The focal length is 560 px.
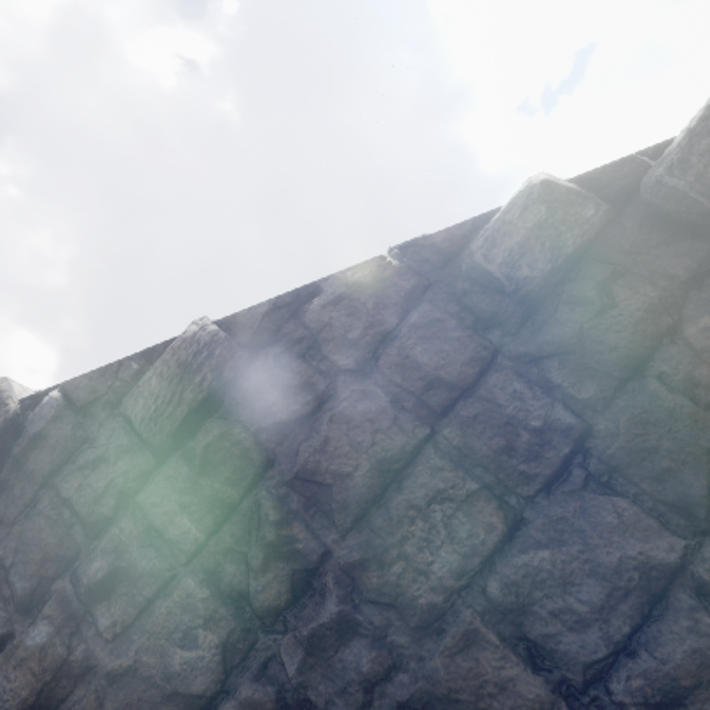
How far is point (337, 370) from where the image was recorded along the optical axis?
2.72 m

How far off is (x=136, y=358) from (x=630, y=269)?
254 cm

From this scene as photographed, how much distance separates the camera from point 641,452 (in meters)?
2.24

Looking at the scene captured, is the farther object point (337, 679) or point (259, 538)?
point (259, 538)

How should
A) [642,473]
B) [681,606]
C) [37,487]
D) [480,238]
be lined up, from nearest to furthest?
[681,606], [642,473], [480,238], [37,487]

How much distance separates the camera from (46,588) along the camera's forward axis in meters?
2.71

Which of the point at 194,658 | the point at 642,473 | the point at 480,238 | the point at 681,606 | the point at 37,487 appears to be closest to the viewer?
the point at 681,606

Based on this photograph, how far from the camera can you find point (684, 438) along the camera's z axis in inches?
87.3

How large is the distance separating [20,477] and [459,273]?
260 centimetres

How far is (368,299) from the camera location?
282 cm

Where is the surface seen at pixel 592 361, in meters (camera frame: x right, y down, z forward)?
(0.98, 0.02, 2.41)

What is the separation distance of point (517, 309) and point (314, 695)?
1.78 m

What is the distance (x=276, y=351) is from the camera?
2855 millimetres

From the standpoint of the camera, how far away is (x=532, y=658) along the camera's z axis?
2094 millimetres

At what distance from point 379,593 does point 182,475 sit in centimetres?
110

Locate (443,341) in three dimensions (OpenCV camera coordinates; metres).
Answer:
(0.40, -0.07, 2.63)

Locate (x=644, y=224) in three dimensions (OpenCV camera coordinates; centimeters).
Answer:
(129, -60, 257)

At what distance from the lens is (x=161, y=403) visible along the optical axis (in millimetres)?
2872

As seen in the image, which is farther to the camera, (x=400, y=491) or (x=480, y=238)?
(x=480, y=238)

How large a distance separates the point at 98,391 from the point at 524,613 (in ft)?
7.78

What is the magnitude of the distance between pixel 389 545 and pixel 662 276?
5.30ft

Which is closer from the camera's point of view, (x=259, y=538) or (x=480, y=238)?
(x=259, y=538)

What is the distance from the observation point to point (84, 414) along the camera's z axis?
3.05 meters
